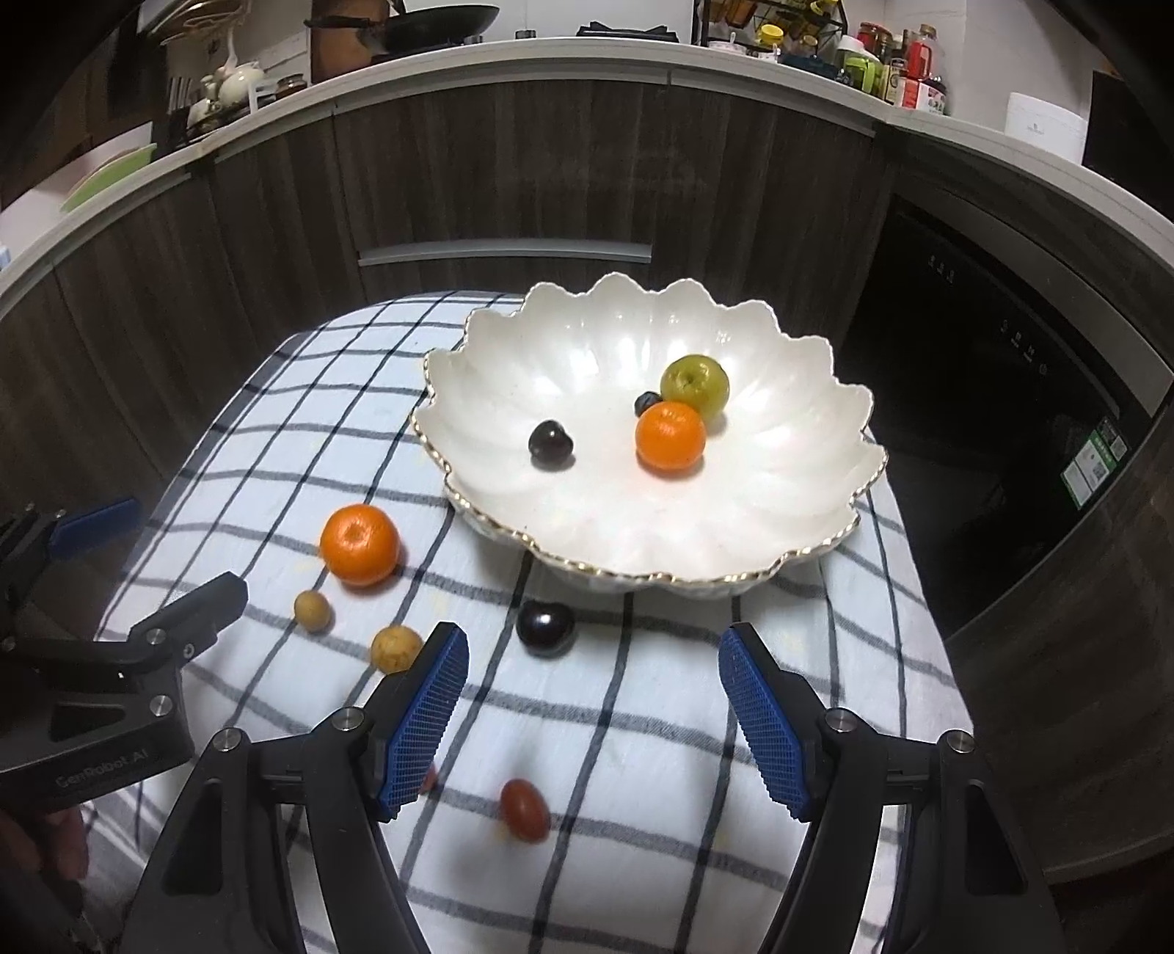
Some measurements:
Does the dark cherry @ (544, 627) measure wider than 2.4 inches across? No
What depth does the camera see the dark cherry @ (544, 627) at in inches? Around 8.1 inches
